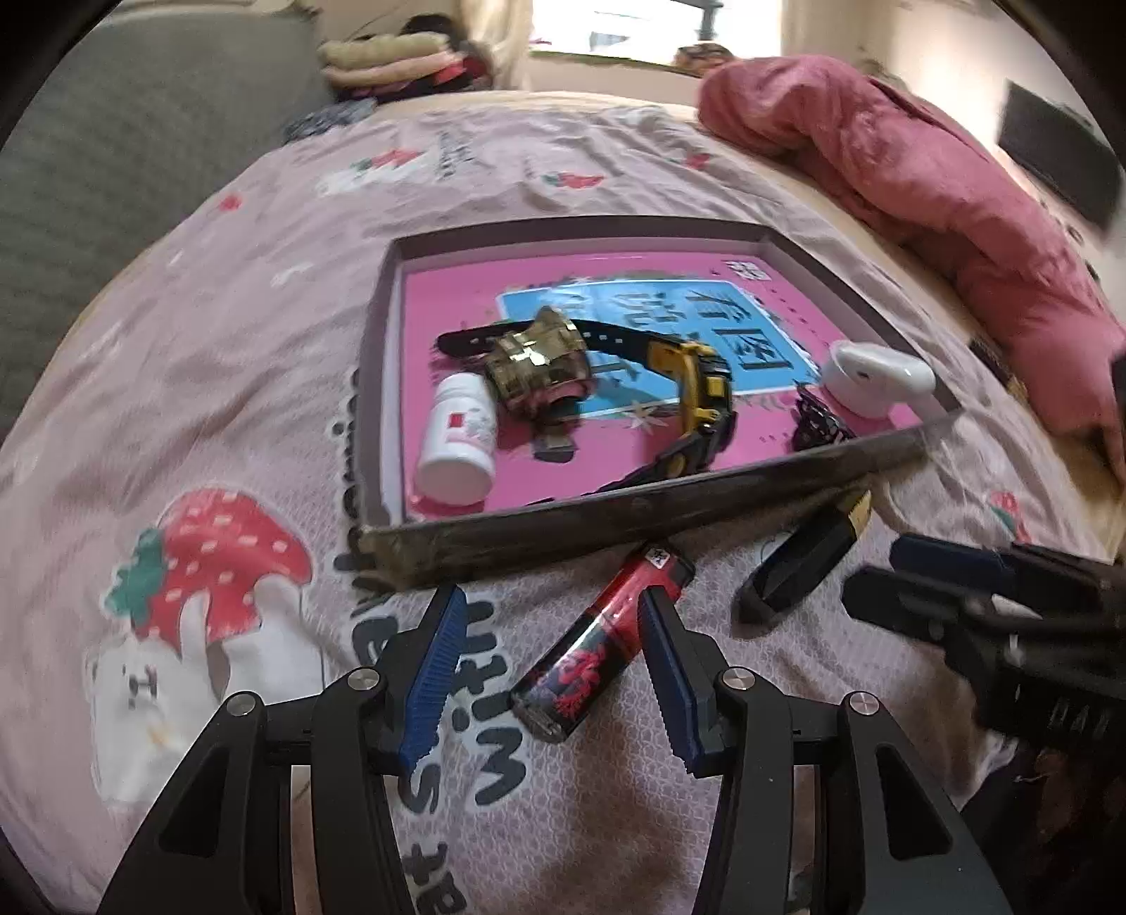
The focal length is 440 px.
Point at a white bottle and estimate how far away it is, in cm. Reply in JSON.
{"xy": [455, 471], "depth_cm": 14.2}
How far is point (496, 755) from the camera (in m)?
0.112
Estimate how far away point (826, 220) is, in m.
0.371
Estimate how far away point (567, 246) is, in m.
0.280
